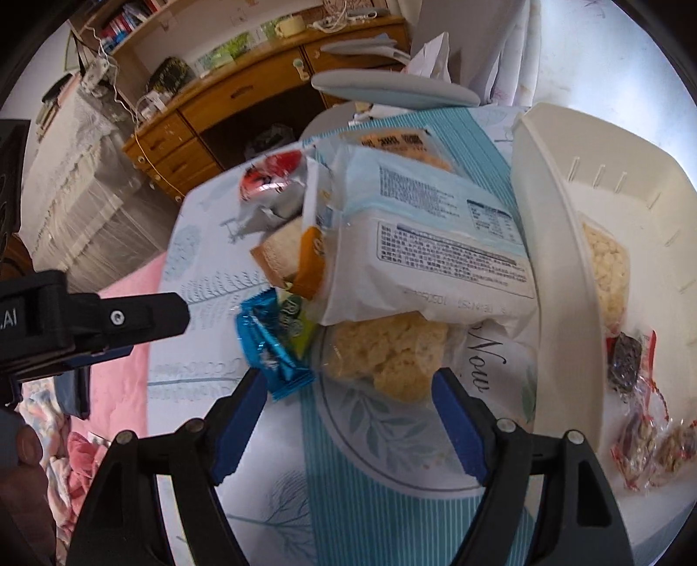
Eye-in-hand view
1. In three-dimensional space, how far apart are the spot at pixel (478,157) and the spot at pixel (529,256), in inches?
5.3
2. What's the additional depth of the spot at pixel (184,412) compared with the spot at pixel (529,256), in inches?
1.4
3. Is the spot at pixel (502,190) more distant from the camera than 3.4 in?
yes
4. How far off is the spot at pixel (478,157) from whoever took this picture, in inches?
9.2
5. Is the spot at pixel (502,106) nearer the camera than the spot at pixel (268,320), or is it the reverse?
spot at pixel (268,320)
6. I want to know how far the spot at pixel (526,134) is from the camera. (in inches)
5.3
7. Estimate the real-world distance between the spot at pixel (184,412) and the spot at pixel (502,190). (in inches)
15.0
